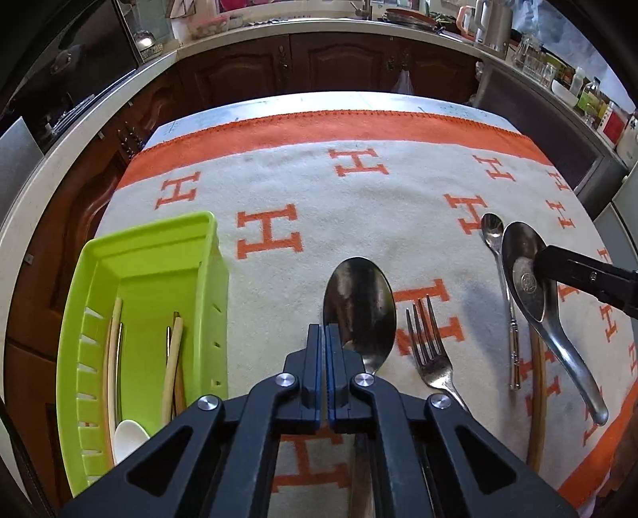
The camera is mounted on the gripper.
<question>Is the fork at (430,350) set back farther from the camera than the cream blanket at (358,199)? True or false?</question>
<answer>False.</answer>
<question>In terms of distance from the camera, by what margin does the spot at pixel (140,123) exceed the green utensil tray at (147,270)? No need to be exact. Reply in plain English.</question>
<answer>From the camera, the spot at pixel (140,123) is more distant than the green utensil tray at (147,270) by 20 cm.</answer>
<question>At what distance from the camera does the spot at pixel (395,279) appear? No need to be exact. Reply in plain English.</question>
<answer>By my estimate, the spot at pixel (395,279) is 15 cm from the camera.</answer>
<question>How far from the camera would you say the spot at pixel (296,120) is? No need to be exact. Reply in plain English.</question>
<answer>The distance from the camera to the spot at pixel (296,120) comes out to 25 cm.</answer>
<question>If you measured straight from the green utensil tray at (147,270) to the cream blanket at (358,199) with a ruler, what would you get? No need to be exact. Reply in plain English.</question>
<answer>The green utensil tray at (147,270) and the cream blanket at (358,199) are 17 cm apart.</answer>
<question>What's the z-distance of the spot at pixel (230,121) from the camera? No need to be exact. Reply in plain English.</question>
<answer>Seen from the camera, the spot at pixel (230,121) lies at a depth of 27 cm.</answer>
